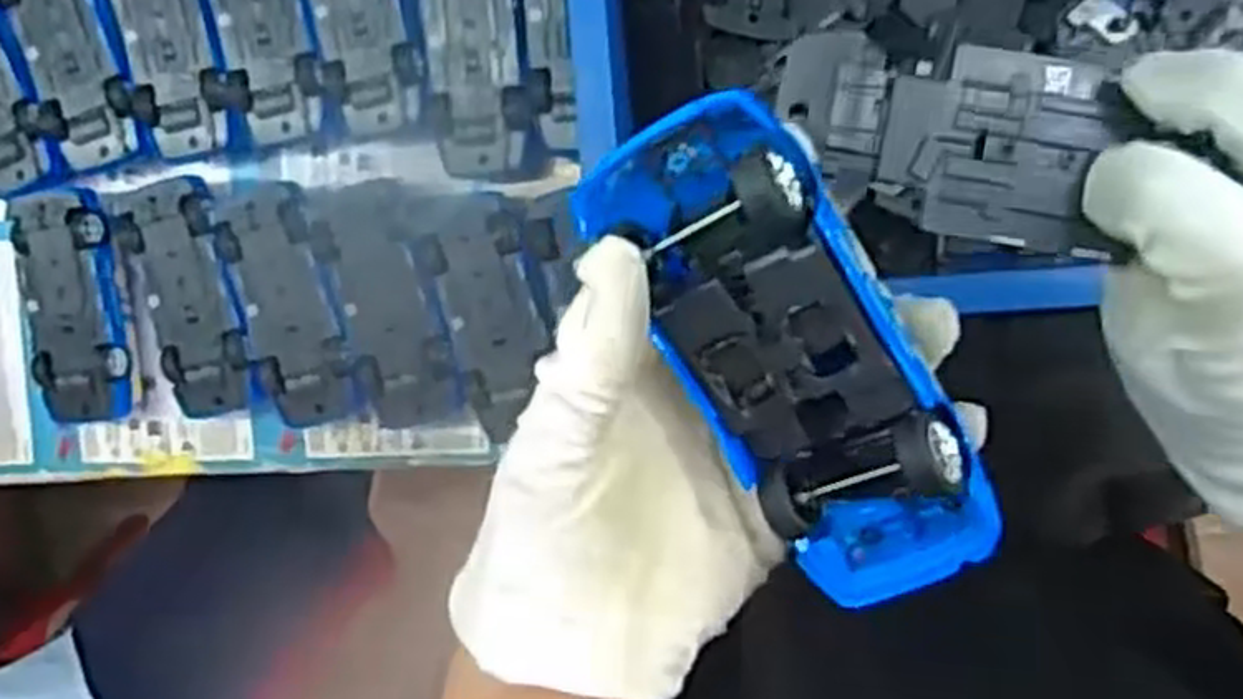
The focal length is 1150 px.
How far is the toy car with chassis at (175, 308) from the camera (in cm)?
63.7
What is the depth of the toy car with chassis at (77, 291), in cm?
64.7
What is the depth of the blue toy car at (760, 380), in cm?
27.9
